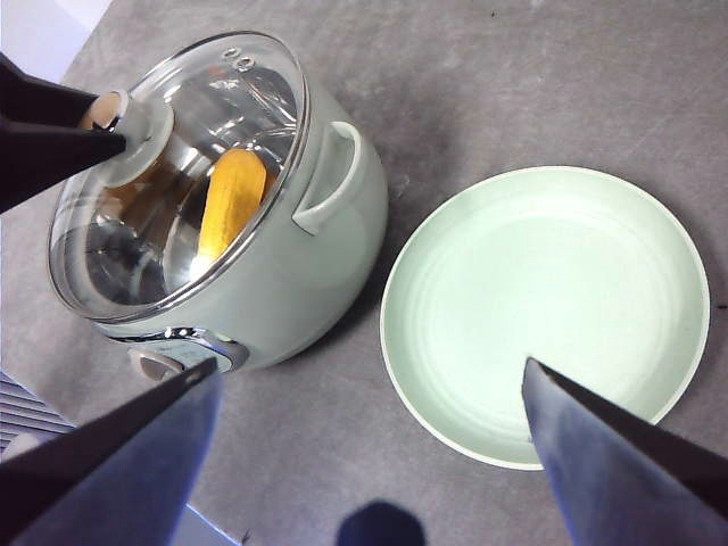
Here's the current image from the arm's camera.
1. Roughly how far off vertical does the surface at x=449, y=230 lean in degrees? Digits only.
52
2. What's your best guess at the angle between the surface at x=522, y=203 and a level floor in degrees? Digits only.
36
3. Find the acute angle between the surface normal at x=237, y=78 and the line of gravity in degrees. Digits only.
73
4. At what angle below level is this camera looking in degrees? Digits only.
52
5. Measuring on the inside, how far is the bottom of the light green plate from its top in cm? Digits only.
2.2
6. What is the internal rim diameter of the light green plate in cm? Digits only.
18.9
